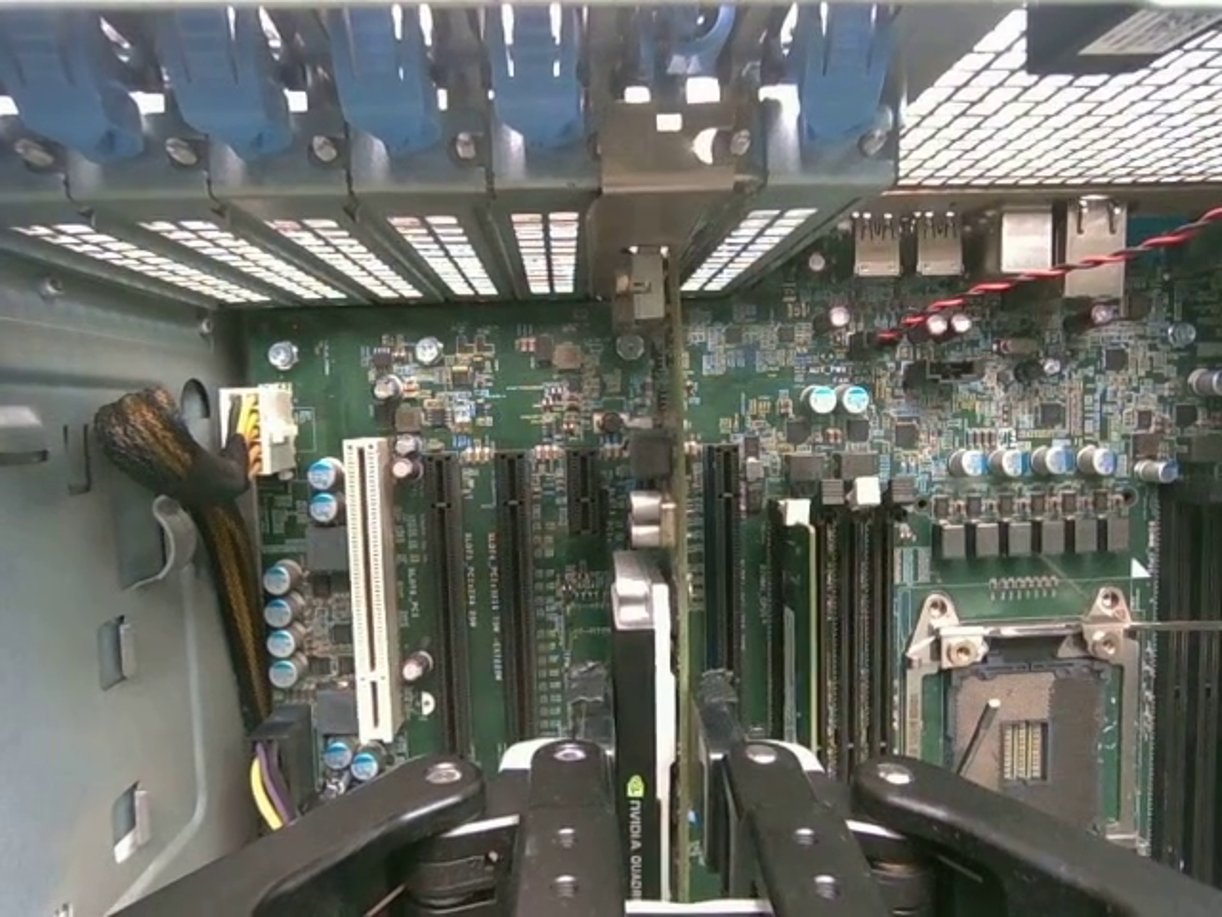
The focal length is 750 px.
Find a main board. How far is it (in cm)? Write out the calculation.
Location: (923, 514)
Edges: (260, 514), (1159, 548)
Size in the image = sqrt((1159 - 260)^2 + (548 - 514)^2) = 900 px
Actual size: about 27.6 cm
Distance from the camera = focal length * actual size / size in the image = 750 * 27.6 / 900 = 23.0 cm
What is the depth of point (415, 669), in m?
0.216
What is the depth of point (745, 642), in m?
0.228
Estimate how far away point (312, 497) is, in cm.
21.5
